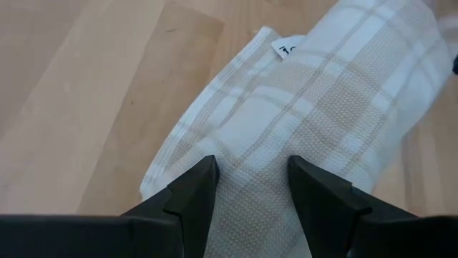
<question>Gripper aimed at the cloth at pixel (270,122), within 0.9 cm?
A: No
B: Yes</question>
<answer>A</answer>
